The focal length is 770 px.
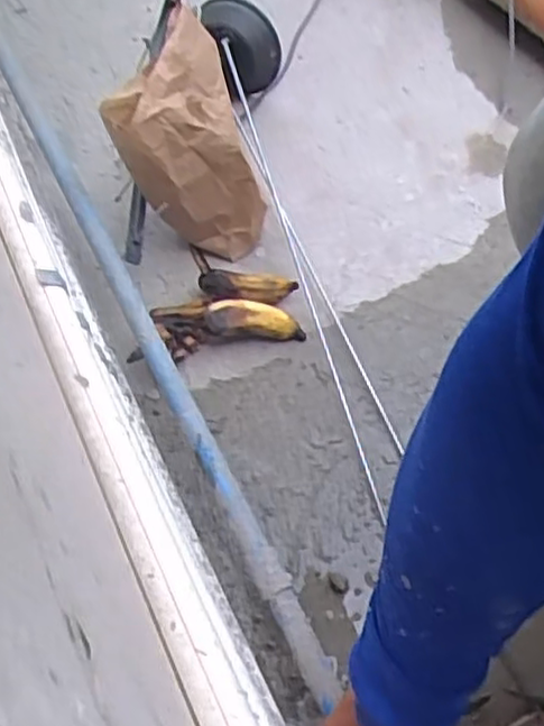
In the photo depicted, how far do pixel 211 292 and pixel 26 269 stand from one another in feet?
0.908

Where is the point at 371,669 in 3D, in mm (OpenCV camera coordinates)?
(57, 174, 437)

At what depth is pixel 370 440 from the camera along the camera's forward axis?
0.706 meters

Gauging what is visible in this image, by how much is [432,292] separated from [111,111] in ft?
1.158

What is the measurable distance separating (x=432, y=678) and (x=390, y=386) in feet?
1.203

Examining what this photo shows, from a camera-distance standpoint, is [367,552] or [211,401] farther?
[211,401]

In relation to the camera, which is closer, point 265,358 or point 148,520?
point 148,520

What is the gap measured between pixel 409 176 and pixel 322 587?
1.525 feet

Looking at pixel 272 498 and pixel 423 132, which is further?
pixel 423 132

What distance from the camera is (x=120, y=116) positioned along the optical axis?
64.0 cm

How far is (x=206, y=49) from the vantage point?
667 mm

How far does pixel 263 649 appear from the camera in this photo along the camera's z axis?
63.4 centimetres

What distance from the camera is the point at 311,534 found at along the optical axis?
67.2 centimetres

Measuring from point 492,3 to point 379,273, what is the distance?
0.443 m

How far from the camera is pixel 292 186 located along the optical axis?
0.853 m

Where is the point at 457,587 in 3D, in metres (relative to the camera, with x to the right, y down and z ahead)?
(0.088, 0.107, 0.364)

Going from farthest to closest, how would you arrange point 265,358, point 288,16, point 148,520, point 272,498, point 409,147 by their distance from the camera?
point 288,16
point 409,147
point 265,358
point 272,498
point 148,520

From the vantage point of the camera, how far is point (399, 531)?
1.274 feet

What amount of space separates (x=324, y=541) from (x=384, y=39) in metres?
0.639

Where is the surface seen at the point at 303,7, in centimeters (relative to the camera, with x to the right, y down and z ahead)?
(4.2, -46.8, 101.8)

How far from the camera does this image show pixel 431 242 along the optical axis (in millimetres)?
819

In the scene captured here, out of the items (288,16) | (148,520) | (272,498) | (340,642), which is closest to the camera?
(148,520)

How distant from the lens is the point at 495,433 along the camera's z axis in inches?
12.32
